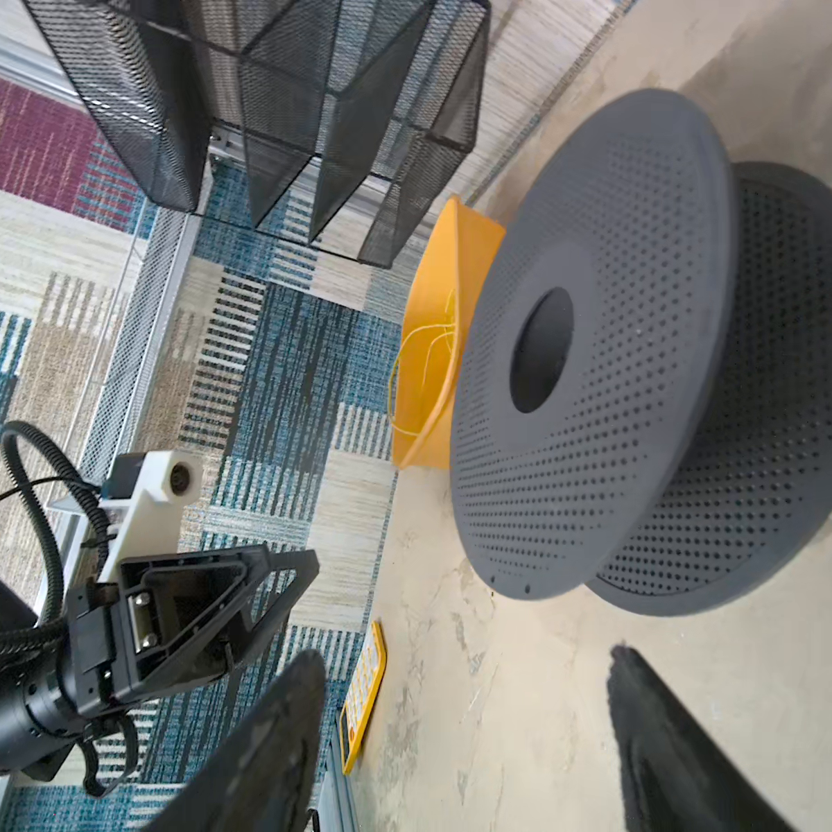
1. I'd like to know the vertical offset, gripper frame, from my fingers' line to the grey perforated spool. Reply in plain English.
Estimate: 0.033 m up.
2. In the left-right direction, how far is the grey perforated spool from the fingers? Reply in plain English.
About 0.053 m right.
3. From the fingertips, how far forward (along the gripper axis) is the grey perforated spool? Reply in plain English.
The grey perforated spool: 0.068 m.
